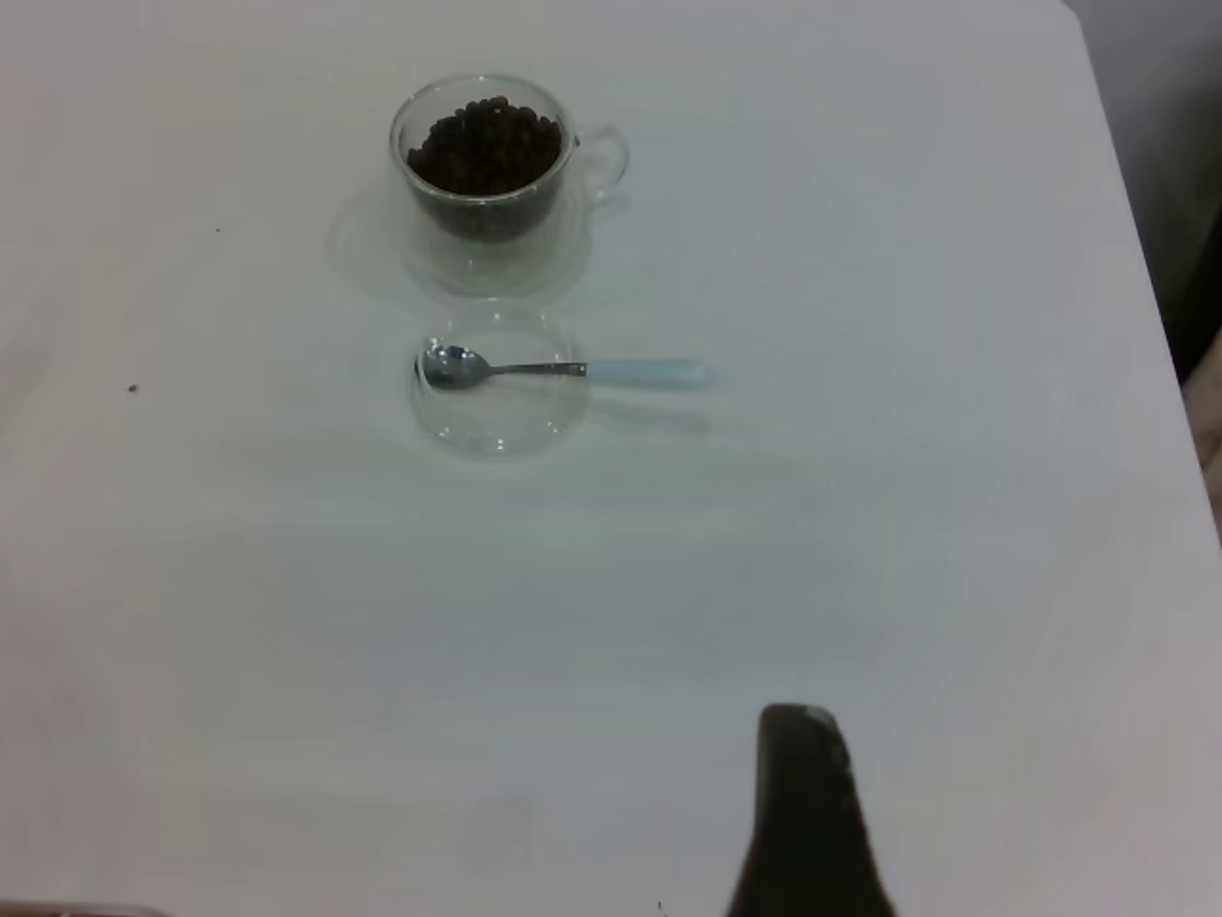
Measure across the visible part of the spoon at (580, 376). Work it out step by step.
Physical size: about 13.6 cm
Edges: (417, 362), (692, 386)
Size in the image = sqrt((692 - 417)^2 + (386 - 362)^2) = 276 px
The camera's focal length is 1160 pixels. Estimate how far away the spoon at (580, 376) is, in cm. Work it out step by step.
Depth = focal length * physical size / size in the image = 1160 * 13.6 / 276 = 57.2 cm
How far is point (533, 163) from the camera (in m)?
0.560
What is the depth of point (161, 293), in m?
0.603
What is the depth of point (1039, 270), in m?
0.612
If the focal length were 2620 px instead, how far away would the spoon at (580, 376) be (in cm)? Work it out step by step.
Depth = focal length * physical size / size in the image = 2620 * 13.6 / 276 = 129.1 cm
